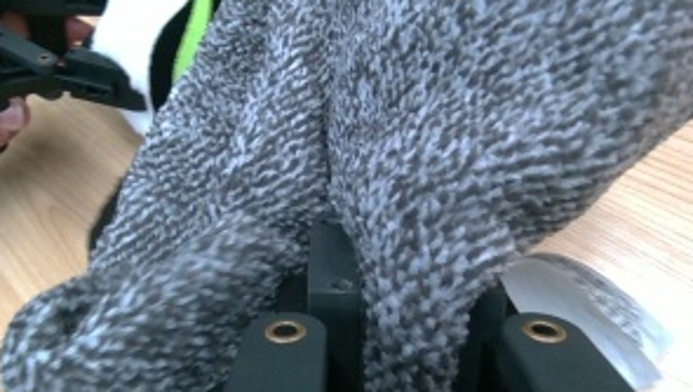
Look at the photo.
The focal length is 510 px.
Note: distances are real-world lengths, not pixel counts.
The vector from the spot at (529,156) to the spot at (499,191) has a length of 0.7 centimetres.
The vector from the spot at (92,83) to the spot at (151,15) has a length of 4.2 centimetres.
The vector from the spot at (31,125) to the spot at (271,388) has a length of 37.0 centimetres.
The camera depth at the spot at (499,191) is 7.5 centimetres.
The spot at (31,125) is at a depth of 35.5 centimetres.
The spot at (92,83) is at a depth of 23.0 centimetres.
Measured from the camera, the spot at (529,156) is 7.4 centimetres away.
In this photo, of the spot at (271,388) and the spot at (668,238), the one closer to the camera is the spot at (271,388).
